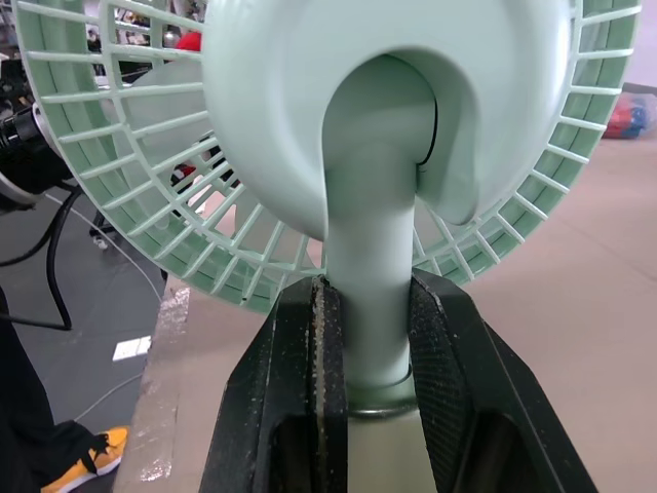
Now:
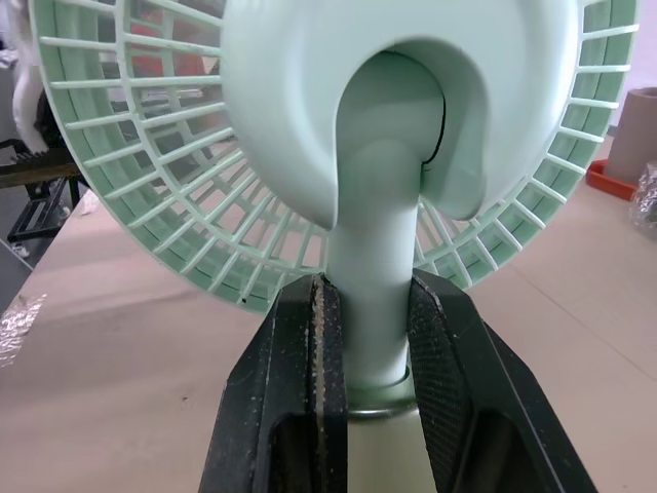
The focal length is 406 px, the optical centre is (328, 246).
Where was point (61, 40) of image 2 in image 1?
moved
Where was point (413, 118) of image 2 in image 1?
moved
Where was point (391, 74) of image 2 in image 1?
moved
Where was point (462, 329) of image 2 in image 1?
on the gripper
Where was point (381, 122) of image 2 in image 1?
moved
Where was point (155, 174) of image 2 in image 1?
moved
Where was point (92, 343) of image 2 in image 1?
[242, 331]
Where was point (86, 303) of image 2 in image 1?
hidden
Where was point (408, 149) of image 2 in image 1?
moved
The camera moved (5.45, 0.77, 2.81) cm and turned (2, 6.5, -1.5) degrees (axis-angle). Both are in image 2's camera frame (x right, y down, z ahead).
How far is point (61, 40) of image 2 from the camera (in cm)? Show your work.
In image 1: it moved, so can't triangulate
Depth by eye ~ 8.6 cm
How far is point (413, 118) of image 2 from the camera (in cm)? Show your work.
In image 1: it moved, so can't triangulate
Depth by eye ~ 6.6 cm
